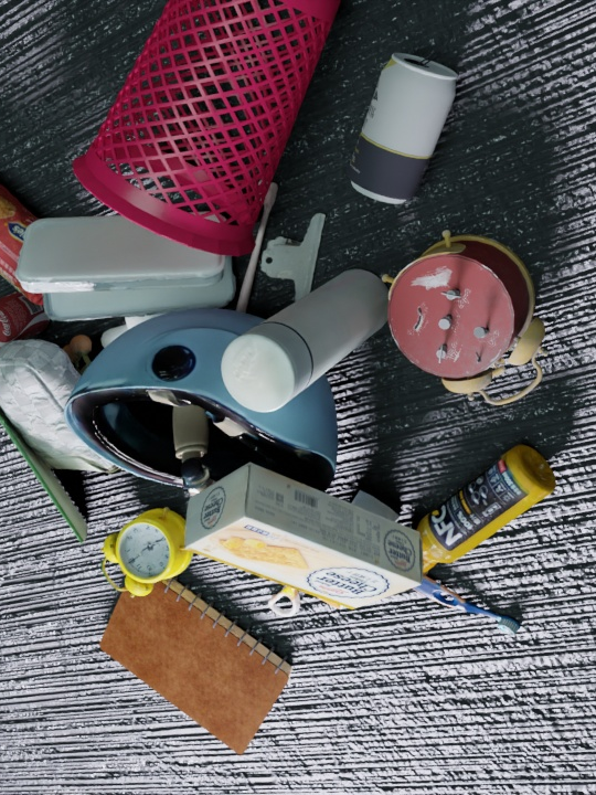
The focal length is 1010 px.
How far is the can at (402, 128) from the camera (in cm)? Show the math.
Edge pixels: (427, 59), (376, 201)
True size ~ 12.9 cm
Apparent size = sqrt((427 - 376)**2 + (201 - 59)**2) = 151 px
Depth = focal length * true size / apparent size = 1010 * 12.9 / 151 = 86.3 cm
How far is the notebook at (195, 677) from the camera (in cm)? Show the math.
Edge pixels: (118, 595), (271, 708)
True size ~ 23.1 cm
Apparent size = sqrt((271 - 118)**2 + (708 - 595)**2) = 190 px
Depth = focal length * true size / apparent size = 1010 * 23.1 / 190 = 122.8 cm
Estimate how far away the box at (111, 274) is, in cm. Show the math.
Edge pixels: (15, 272), (230, 262)
True size ~ 21.9 cm
Apparent size = sqrt((230 - 15)**2 + (272 - 262)**2) = 215 px
Depth = focal length * true size / apparent size = 1010 * 21.9 / 215 = 102.9 cm
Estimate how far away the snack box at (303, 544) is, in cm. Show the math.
Edge pixels: (190, 497), (420, 580)
True size ~ 23.2 cm
Apparent size = sqrt((420 - 190)**2 + (580 - 497)**2) = 245 px
Depth = focal length * true size / apparent size = 1010 * 23.2 / 245 = 95.6 cm
